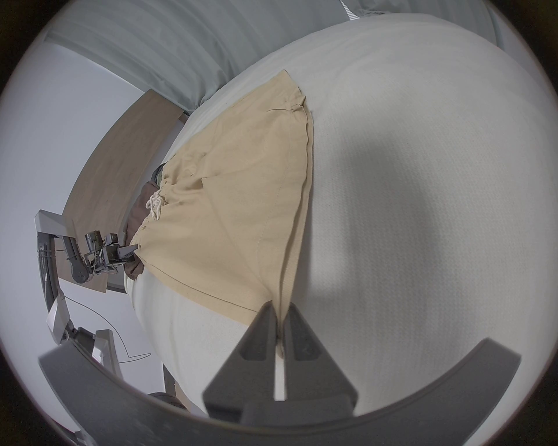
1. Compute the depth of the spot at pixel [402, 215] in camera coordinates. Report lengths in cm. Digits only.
7.6
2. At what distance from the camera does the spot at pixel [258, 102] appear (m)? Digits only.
0.223
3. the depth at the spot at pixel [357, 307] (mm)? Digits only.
75
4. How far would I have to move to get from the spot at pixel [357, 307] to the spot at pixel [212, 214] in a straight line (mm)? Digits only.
168
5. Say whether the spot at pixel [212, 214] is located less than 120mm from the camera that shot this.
no
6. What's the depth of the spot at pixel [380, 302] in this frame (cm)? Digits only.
6.9
